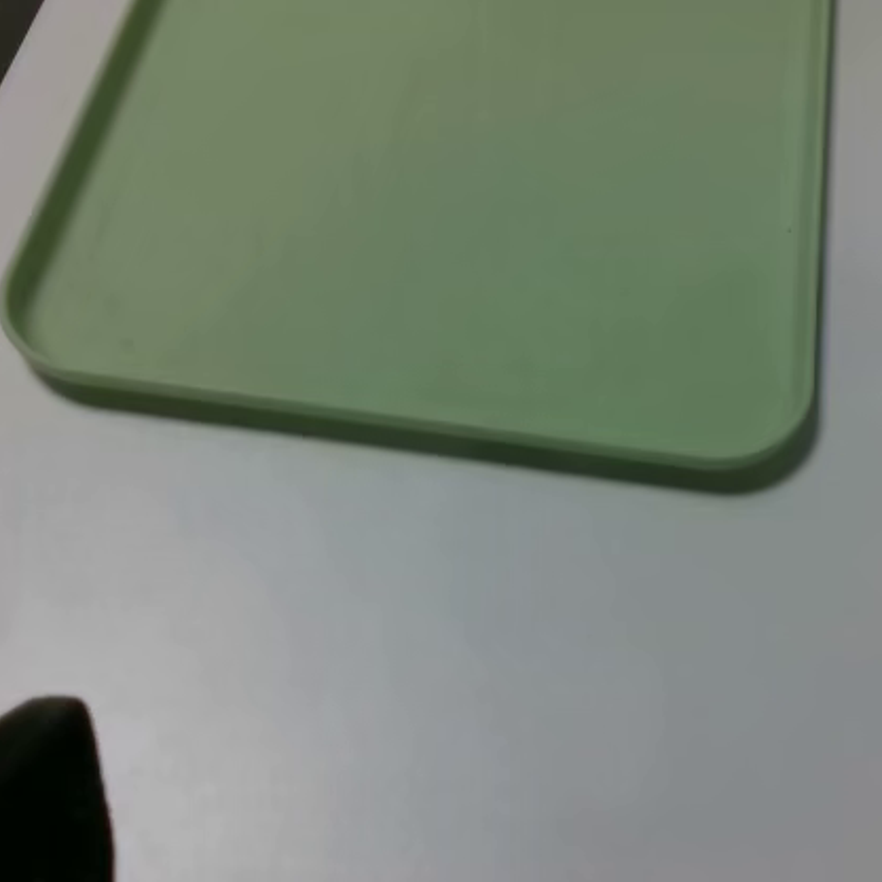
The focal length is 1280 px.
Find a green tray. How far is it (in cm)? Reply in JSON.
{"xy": [438, 197], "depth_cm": 46.0}
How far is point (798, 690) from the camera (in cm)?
37.1
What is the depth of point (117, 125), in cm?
46.9
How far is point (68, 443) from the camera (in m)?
0.400
